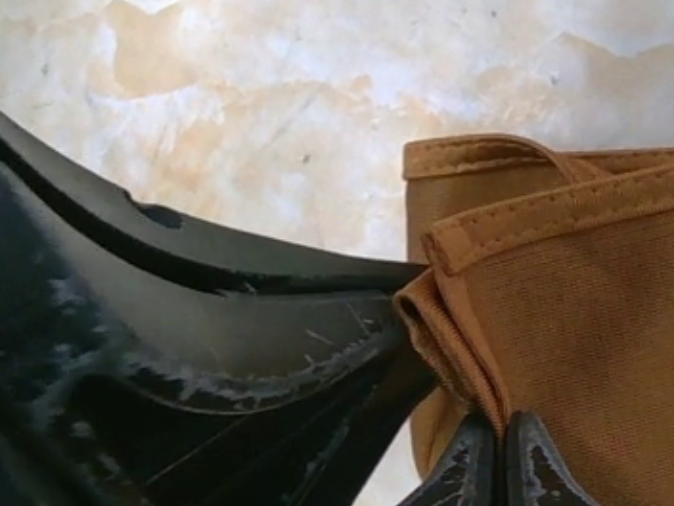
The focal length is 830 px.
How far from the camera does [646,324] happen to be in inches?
5.71

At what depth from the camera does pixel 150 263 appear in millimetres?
111

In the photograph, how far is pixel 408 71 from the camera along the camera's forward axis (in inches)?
8.42

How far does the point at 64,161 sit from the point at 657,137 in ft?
0.400

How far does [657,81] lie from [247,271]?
10.5 centimetres

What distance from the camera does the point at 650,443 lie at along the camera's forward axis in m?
0.144

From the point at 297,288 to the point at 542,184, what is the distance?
70 mm

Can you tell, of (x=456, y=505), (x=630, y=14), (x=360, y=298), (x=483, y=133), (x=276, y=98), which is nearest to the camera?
(x=456, y=505)

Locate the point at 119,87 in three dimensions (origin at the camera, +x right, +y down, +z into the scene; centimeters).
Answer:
(-6.4, -5.0, 27.7)

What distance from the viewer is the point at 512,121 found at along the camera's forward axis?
196 millimetres

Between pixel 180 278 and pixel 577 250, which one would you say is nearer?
pixel 180 278

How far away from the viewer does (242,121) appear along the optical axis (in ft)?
0.812

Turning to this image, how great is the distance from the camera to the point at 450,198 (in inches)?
7.45

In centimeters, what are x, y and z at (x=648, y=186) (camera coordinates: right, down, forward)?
(5.7, -1.2, 14.5)

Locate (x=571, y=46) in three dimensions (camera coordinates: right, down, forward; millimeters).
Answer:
(54, -47, 187)

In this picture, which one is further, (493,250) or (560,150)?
(560,150)

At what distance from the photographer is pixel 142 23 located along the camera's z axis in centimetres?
27.1

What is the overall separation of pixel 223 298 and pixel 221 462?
2.6 centimetres

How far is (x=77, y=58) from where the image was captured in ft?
0.946

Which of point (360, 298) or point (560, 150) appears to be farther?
point (560, 150)

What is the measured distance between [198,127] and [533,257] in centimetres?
13.9

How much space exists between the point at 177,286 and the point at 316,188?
12.7 cm

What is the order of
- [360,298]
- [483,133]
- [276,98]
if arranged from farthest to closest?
[276,98] > [483,133] > [360,298]
